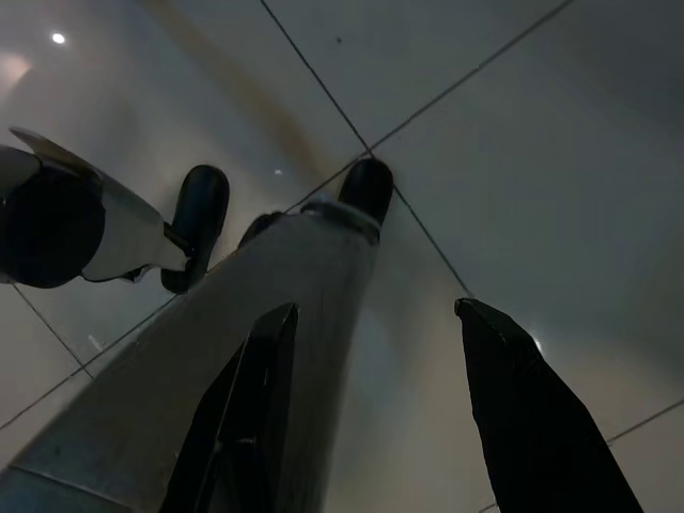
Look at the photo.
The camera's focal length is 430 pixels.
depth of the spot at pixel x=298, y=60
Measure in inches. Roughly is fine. 23 inches
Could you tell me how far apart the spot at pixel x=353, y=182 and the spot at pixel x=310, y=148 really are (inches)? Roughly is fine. 3 inches
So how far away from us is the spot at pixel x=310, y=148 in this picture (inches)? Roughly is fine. 24 inches
